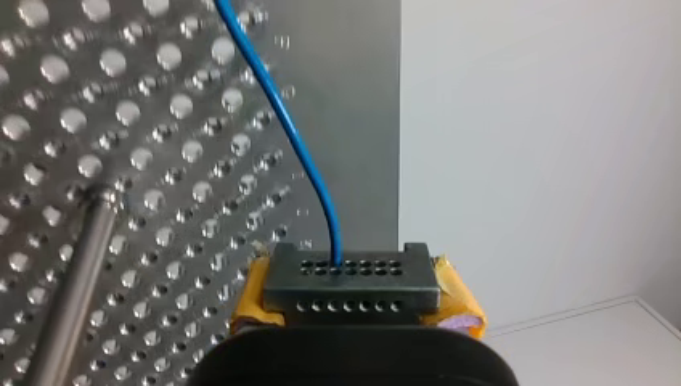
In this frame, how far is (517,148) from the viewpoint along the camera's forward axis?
103.3 cm

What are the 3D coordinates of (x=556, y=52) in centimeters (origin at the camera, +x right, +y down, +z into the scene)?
(41.1, -29.6, 93.5)

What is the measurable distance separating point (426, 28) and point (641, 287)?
1.06 meters

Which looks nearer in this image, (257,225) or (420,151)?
(257,225)

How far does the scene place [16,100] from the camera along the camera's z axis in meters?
0.18

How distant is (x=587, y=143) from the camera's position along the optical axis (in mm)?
1076

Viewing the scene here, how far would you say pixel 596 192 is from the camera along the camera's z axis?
1.17m

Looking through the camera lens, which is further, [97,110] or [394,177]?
[394,177]

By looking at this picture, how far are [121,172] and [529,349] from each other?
1291 millimetres

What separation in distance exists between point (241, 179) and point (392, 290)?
12.2 cm

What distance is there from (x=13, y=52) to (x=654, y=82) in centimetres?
118.9

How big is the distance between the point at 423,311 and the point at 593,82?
1048mm

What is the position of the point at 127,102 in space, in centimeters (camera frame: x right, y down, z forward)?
(-8.2, -4.0, 18.5)

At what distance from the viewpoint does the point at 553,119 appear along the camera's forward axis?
1.02 m

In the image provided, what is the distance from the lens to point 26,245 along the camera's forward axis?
0.670ft

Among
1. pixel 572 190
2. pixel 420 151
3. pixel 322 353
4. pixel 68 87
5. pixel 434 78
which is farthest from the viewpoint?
pixel 572 190

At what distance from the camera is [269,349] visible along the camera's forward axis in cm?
7.6

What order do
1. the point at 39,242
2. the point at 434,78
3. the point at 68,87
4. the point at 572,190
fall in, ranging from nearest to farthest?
the point at 68,87
the point at 39,242
the point at 434,78
the point at 572,190

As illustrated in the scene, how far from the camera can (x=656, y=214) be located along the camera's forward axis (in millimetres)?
1266

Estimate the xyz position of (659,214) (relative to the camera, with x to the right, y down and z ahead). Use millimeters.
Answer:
(827, 21, 1269)

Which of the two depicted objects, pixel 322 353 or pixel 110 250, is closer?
pixel 322 353

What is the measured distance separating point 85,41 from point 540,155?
103.2 cm

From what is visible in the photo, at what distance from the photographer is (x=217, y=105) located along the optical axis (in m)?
0.19
